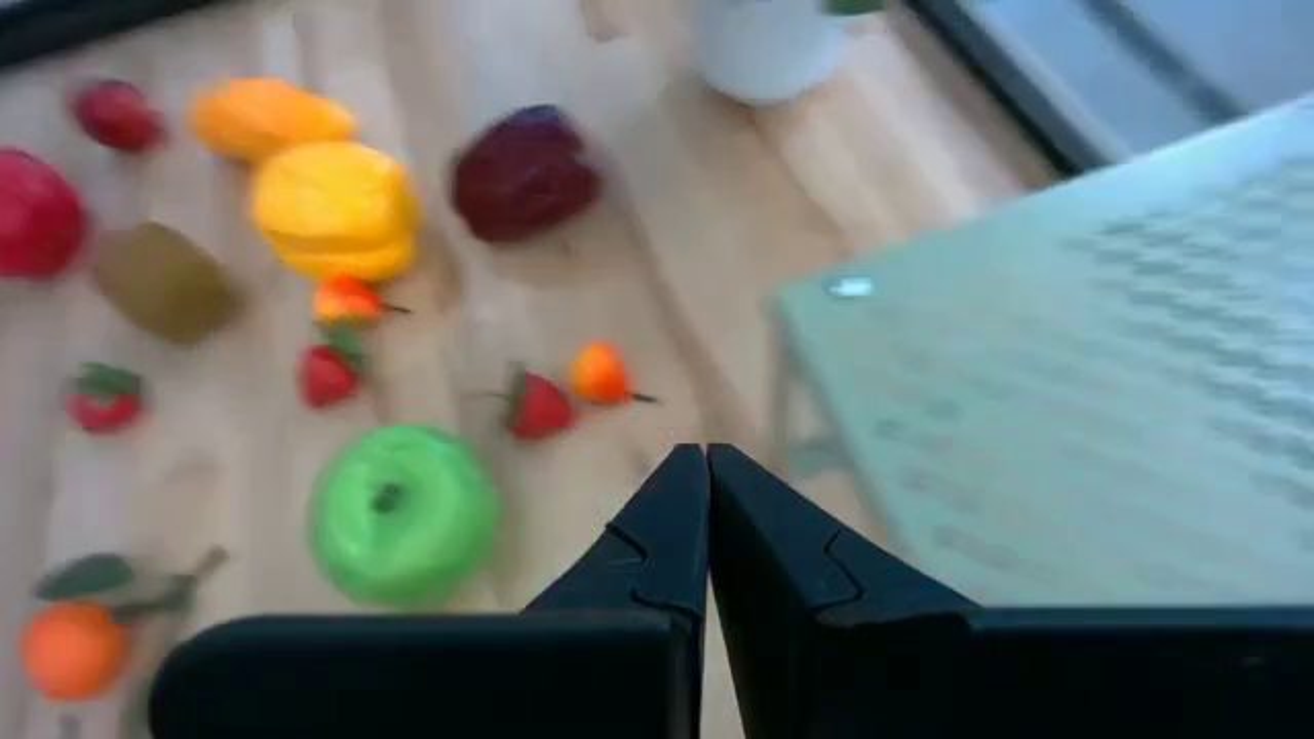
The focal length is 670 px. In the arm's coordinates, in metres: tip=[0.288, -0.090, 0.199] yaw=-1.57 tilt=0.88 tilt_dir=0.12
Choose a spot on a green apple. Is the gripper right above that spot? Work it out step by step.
Green apple: pixel (403, 503)
Spot straight below the gripper: (750, 640)
Offset right in the picture ≈ -0.132 m
Offset up in the picture ≈ 0.045 m
Picture right, in the arm's axes = (cos(yaw), sin(yaw)) = (cos(-1.57), sin(-1.57)) = (0.001, -1.000)
Picture up, in the arm's axes = (-sin(yaw), cos(yaw)) = (1.000, 0.001)
Move = offset right * picture right + offset up * picture up = -0.132 * (0.001, -1.000) + 0.045 * (1.000, 0.001) = (0.045, 0.132) m
Target = tip + move = (0.288, -0.090) + (0.045, 0.132) = (0.333, 0.042) m
Distance to move = sqrt(0.045^2 + 0.132^2) = 0.139 m
Lined up (within 0.02 m)? 0.139 >= 0.02, so no
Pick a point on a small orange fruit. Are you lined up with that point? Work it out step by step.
Small orange fruit: pixel (74, 639)
Spot straight below the gripper: (750, 640)
Offset right in the picture ≈ -0.287 m
Offset up in the picture ≈ -0.001 m
Picture right, in the arm's axes = (cos(yaw), sin(yaw)) = (cos(-1.57), sin(-1.57)) = (0.001, -1.000)
Picture up, in the arm's axes = (-sin(yaw), cos(yaw)) = (1.000, 0.001)
Move = offset right * picture right + offset up * picture up = -0.287 * (0.001, -1.000) + (-0.001) * (1.000, 0.001) = (-0.001, 0.287) m
Target = tip + move = (0.288, -0.090) + (-0.001, 0.287) = (0.287, 0.197) m
Distance to move = sqrt((-0.001)^2 + 0.287^2) = 0.287 m
Lined up (within 0.02 m)? 0.287 >= 0.02, so no
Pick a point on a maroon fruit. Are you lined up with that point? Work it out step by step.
Maroon fruit: pixel (526, 181)
Spot straight below the gripper: (750, 640)
Offset right in the picture ≈ -0.100 m
Offset up in the picture ≈ 0.221 m
Picture right, in the arm's axes = (cos(yaw), sin(yaw)) = (cos(-1.57), sin(-1.57)) = (0.001, -1.000)
Picture up, in the arm's axes = (-sin(yaw), cos(yaw)) = (1.000, 0.001)
Move = offset right * picture right + offset up * picture up = -0.100 * (0.001, -1.000) + 0.221 * (1.000, 0.001) = (0.221, 0.100) m
Target = tip + move = (0.288, -0.090) + (0.221, 0.100) = (0.509, 0.010) m
Distance to move = sqrt(0.221^2 + 0.100^2) = 0.243 m
Lined up (within 0.02 m)? 0.243 >= 0.02, so no
